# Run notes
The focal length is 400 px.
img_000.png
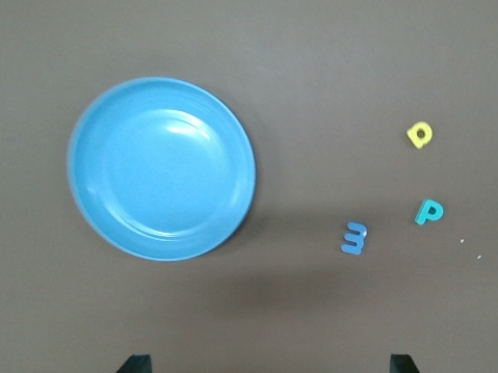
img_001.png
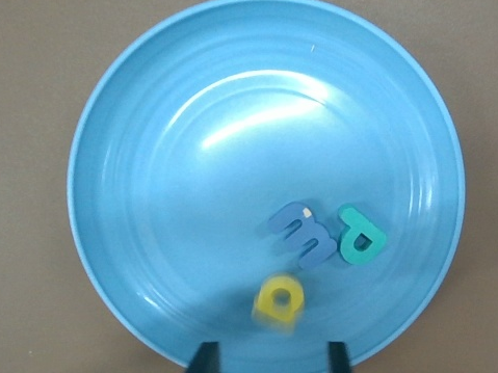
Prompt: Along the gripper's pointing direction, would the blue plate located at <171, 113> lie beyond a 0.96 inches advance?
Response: Yep

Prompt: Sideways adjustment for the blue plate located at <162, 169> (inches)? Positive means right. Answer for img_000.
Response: -5.6

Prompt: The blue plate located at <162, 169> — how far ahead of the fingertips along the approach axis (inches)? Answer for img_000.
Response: 11.6

